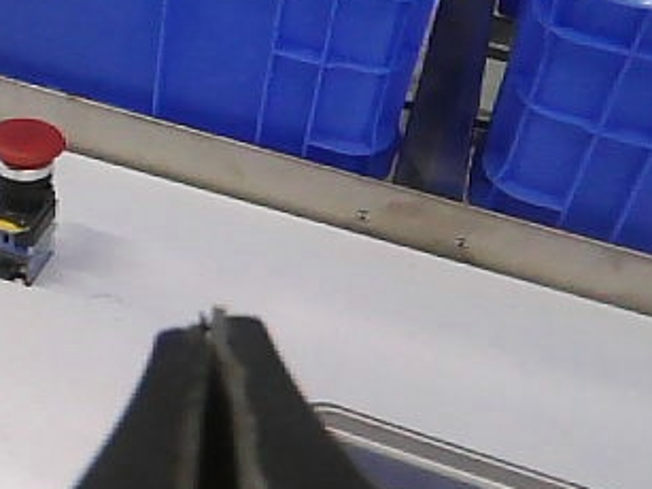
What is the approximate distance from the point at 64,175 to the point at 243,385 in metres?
0.529

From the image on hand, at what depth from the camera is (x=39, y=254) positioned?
51.6 centimetres

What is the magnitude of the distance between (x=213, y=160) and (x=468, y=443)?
22.0 cm

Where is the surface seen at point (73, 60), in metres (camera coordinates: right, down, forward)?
(-0.150, -0.108, 0.604)

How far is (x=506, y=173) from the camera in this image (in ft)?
1.962

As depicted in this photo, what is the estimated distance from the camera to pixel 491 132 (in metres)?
0.618

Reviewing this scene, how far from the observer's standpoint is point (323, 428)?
0.090m

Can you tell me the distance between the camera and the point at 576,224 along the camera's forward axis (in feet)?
1.987

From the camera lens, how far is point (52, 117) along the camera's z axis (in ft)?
2.027

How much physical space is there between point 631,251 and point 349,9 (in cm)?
20.2

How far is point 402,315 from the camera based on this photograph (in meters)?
0.564

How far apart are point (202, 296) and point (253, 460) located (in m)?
0.457

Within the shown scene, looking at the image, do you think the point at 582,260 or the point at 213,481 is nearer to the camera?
the point at 213,481

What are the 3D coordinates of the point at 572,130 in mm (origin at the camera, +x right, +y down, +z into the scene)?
(128, -61, 568)

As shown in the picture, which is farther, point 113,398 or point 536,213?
point 536,213

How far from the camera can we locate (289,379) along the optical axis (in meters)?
0.099

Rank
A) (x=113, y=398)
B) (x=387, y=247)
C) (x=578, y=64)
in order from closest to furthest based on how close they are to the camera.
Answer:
(x=113, y=398)
(x=578, y=64)
(x=387, y=247)

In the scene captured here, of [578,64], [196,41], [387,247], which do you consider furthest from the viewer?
[387,247]

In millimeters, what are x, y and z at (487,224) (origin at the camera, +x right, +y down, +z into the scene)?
(89, -12, 604)

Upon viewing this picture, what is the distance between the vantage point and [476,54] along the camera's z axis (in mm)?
723

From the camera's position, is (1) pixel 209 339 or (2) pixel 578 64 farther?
(2) pixel 578 64

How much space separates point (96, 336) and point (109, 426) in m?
0.057

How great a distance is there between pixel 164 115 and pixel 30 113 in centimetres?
8.4
